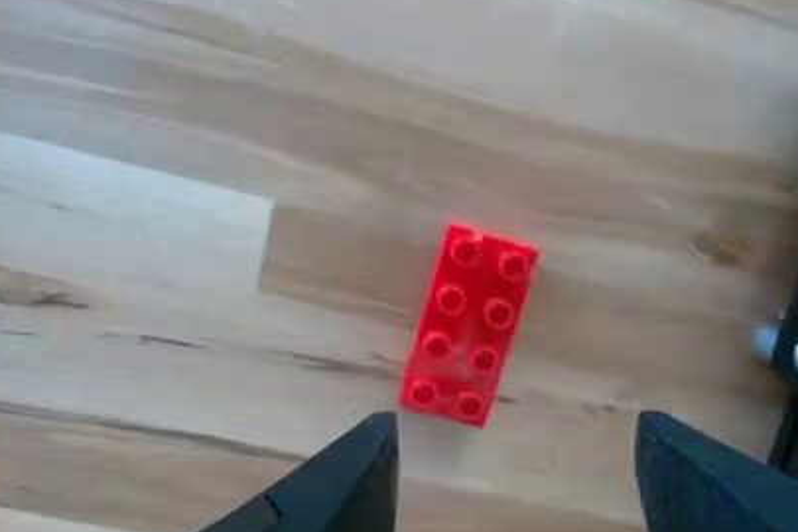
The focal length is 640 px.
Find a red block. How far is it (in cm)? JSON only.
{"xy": [479, 286], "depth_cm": 20.9}
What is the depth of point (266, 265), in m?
0.220
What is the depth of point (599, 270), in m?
0.226
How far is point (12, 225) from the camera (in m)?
0.213
